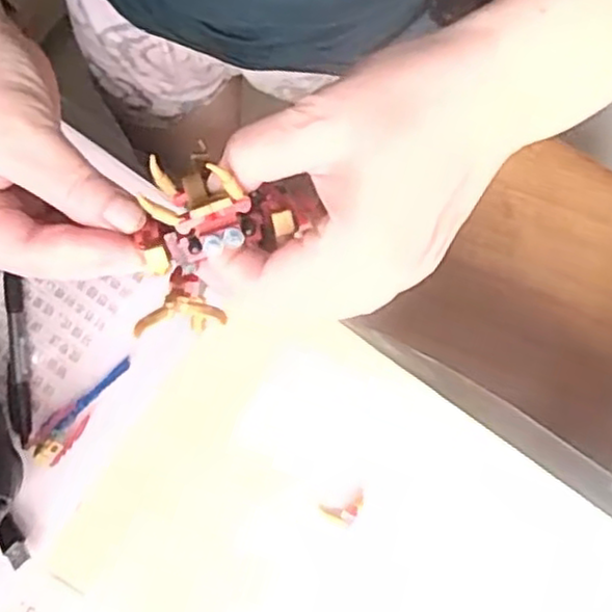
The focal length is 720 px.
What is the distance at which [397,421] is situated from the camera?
1.502ft

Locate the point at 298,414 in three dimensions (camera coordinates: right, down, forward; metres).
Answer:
(-0.005, 0.066, 0.455)

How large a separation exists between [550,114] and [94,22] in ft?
1.324

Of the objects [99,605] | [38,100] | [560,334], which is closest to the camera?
[38,100]

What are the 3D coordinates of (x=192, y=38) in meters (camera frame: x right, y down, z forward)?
(-0.082, -0.194, 0.506)

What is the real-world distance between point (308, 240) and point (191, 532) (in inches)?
10.15

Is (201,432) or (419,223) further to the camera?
(201,432)

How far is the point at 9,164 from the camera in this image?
0.856ft

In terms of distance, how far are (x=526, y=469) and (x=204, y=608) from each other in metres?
0.207

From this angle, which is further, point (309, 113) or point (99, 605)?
point (99, 605)

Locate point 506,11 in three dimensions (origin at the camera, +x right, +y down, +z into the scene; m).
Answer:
(0.067, -0.099, 0.242)

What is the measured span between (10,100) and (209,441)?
0.253 metres

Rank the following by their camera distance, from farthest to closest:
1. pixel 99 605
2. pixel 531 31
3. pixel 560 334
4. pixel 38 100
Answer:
pixel 560 334, pixel 99 605, pixel 38 100, pixel 531 31

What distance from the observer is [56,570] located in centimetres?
44.0

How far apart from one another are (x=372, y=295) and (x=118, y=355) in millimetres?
250

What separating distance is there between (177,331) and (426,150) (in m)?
0.262

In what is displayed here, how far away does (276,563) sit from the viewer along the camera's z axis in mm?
446

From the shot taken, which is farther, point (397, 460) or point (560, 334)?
point (560, 334)

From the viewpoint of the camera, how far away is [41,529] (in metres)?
0.443

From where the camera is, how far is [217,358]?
45.5 cm

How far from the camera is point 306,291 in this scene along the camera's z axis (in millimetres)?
260

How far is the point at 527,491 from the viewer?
0.449 m

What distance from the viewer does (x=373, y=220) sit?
241 millimetres
